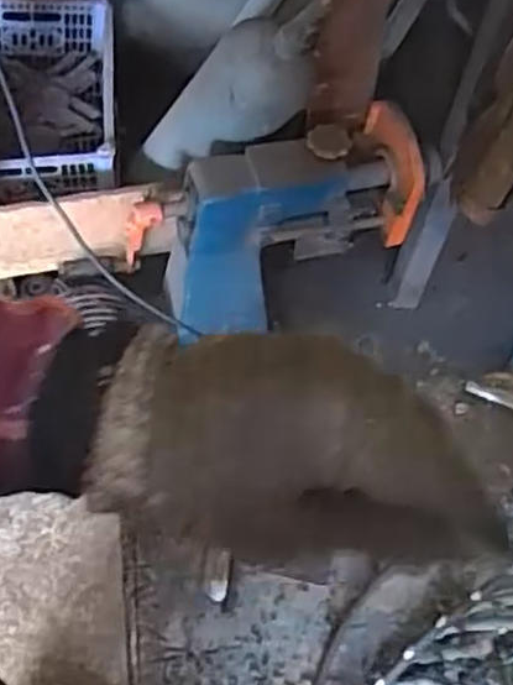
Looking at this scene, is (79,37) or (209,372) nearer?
(209,372)

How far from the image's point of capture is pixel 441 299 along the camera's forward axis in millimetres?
1724

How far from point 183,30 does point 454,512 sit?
1690 mm

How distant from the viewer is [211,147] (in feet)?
3.974

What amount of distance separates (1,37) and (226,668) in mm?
1478

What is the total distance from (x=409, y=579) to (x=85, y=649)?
935 mm

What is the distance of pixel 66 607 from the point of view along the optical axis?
4.187 ft

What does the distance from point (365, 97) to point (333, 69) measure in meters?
0.097

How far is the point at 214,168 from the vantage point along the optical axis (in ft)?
3.983

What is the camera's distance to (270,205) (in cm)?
119.4

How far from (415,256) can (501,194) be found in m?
0.416

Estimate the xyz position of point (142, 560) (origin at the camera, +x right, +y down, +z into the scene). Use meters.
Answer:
(-0.057, 0.107, 0.419)

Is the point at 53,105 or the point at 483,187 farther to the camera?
the point at 53,105

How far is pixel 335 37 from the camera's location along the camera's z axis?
1114 millimetres

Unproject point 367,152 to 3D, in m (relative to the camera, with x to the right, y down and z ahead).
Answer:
(0.180, -0.306, 1.268)

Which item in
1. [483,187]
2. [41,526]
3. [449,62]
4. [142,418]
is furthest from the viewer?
[449,62]

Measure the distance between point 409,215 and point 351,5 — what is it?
1.119 feet

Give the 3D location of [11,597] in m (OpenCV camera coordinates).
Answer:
(-0.370, 0.380, 1.278)

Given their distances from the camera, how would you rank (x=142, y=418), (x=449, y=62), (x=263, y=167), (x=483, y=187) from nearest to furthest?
1. (x=142, y=418)
2. (x=483, y=187)
3. (x=263, y=167)
4. (x=449, y=62)

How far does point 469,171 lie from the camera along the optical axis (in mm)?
1094

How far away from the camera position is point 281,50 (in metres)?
1.102

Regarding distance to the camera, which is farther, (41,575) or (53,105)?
(53,105)

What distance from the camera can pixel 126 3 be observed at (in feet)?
5.622
